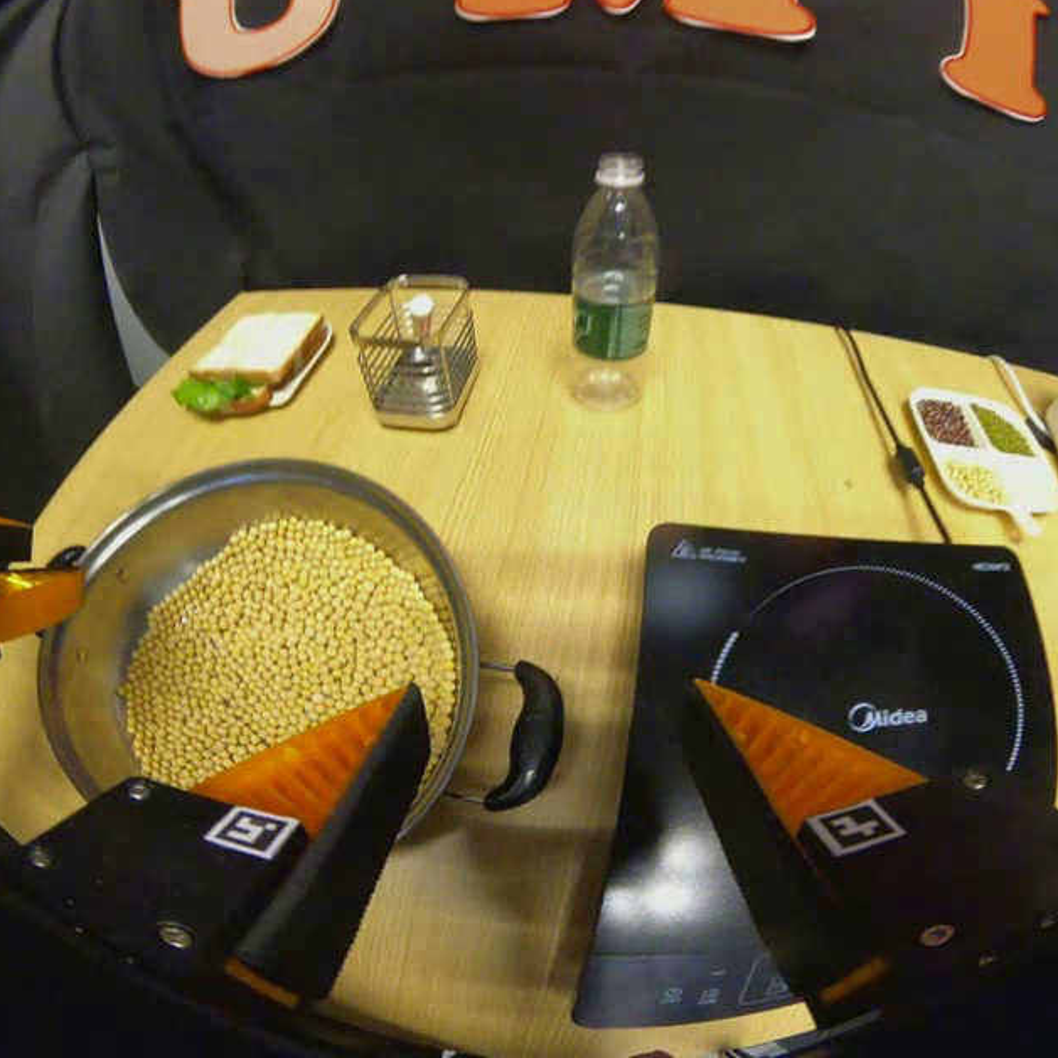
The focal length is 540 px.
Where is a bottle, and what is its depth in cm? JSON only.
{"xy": [619, 235], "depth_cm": 33.5}
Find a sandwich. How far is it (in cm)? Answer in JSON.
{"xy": [267, 347], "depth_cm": 46.3}
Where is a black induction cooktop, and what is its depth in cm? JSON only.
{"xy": [873, 634], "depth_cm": 23.6}
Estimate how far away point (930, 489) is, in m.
0.36
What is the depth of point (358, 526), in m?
0.30
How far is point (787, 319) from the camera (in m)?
0.62
